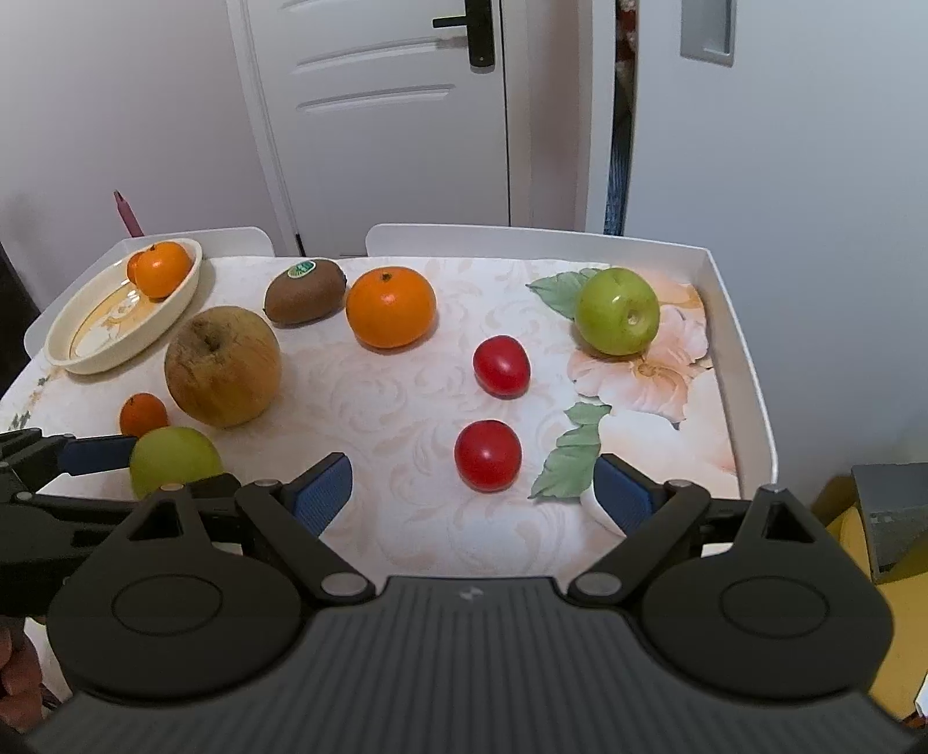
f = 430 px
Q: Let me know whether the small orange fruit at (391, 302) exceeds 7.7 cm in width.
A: No
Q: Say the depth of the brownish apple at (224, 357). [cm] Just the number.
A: 20.2
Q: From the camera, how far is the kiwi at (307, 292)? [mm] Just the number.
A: 285
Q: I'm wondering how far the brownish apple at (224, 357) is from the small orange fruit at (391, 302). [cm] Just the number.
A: 10.3
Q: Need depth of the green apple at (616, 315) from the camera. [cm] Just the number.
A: 23.3
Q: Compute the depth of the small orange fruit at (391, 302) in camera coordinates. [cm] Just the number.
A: 25.4
